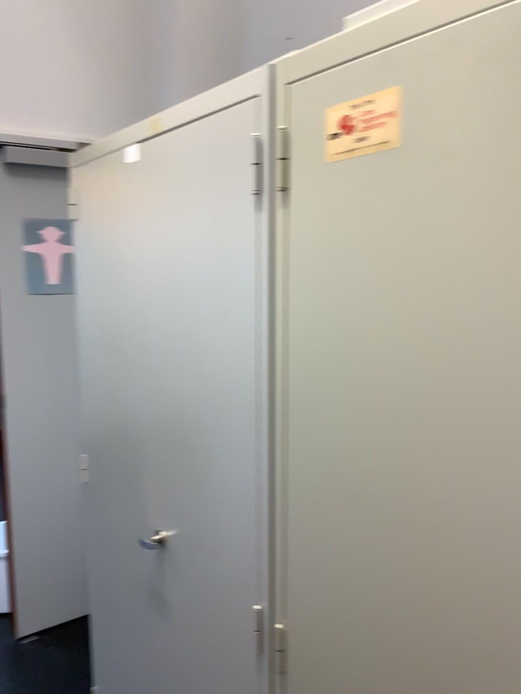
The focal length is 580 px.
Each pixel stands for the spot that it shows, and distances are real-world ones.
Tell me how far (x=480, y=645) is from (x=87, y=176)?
57.8 inches

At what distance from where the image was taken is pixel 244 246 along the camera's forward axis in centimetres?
99

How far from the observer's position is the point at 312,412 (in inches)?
34.2

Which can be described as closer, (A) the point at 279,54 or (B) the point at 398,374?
(B) the point at 398,374

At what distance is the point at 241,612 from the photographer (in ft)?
3.65

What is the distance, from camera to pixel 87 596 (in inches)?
92.3

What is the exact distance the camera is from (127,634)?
5.60ft

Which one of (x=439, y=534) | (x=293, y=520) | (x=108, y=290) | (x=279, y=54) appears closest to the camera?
(x=439, y=534)

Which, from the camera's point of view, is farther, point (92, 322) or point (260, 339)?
point (92, 322)

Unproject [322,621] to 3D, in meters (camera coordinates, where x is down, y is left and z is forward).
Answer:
(0.43, -0.10, 0.89)

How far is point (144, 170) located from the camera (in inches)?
52.2

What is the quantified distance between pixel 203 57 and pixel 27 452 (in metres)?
1.73

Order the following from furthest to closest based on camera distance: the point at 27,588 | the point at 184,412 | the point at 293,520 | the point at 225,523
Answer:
the point at 27,588
the point at 184,412
the point at 225,523
the point at 293,520

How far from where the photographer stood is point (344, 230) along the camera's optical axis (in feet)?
2.54

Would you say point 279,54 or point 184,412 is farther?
point 279,54

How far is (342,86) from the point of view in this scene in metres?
0.76

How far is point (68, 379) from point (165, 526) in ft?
3.84

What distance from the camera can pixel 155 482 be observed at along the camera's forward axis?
133 centimetres

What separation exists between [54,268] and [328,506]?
1.69 meters

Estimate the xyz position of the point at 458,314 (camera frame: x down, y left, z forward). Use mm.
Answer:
(-28, -220, 641)

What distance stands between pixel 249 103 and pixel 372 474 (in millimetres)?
600

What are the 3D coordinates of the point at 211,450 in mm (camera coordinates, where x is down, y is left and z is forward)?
(208, 90, 1090)

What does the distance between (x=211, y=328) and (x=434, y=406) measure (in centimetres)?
49
